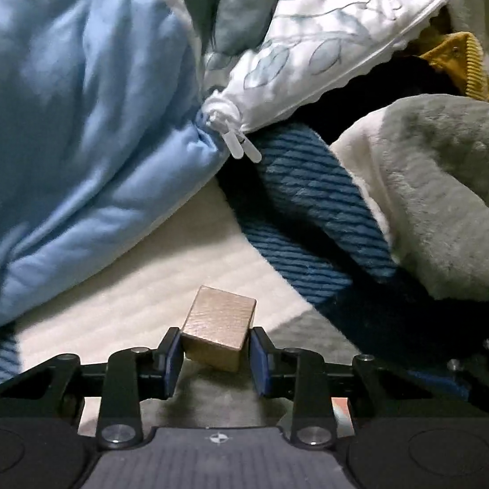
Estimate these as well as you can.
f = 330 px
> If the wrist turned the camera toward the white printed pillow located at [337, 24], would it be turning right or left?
right
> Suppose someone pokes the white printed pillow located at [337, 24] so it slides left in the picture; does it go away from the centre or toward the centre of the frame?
toward the centre
